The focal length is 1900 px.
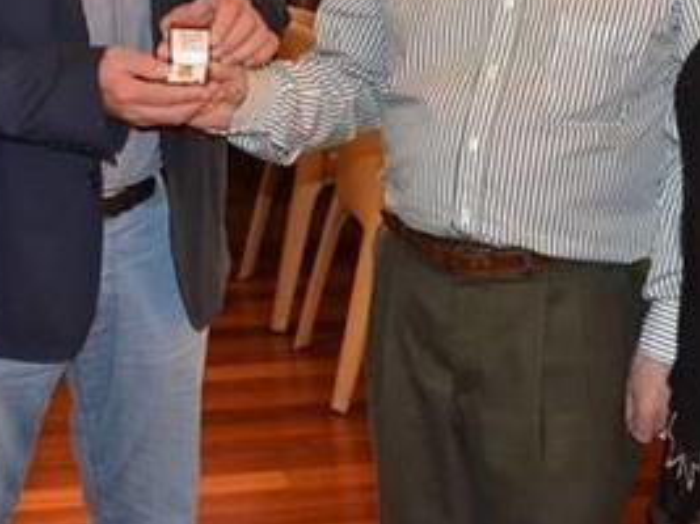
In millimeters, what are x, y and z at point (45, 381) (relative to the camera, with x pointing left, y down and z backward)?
(403, 158, -2501)

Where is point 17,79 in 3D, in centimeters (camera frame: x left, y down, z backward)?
(40, -22, -226)

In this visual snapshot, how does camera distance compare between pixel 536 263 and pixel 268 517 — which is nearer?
pixel 536 263

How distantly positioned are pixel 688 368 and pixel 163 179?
756 mm

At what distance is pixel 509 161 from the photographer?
7.37 ft

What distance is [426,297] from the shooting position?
7.75 ft

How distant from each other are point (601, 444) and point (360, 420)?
2.09 metres

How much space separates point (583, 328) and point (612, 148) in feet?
0.72

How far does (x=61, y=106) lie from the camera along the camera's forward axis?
2.27 m

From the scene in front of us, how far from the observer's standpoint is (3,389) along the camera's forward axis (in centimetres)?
247

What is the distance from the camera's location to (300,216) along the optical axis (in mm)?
4843

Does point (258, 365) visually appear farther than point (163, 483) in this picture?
Yes

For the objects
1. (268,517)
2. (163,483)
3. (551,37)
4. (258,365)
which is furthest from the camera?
(258,365)

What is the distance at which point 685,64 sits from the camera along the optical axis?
7.05 feet

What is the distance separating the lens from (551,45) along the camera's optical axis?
7.29 feet

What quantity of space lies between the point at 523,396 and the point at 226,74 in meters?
0.54

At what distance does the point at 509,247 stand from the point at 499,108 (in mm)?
167

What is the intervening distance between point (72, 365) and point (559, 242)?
748mm

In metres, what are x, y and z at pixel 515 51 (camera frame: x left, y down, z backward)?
(-0.19, -0.25, -2.24)

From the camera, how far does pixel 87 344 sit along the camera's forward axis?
2.58 m

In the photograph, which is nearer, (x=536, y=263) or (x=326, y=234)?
(x=536, y=263)

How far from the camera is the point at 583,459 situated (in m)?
2.34

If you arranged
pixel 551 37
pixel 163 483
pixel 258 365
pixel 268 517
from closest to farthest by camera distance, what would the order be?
1. pixel 551 37
2. pixel 163 483
3. pixel 268 517
4. pixel 258 365
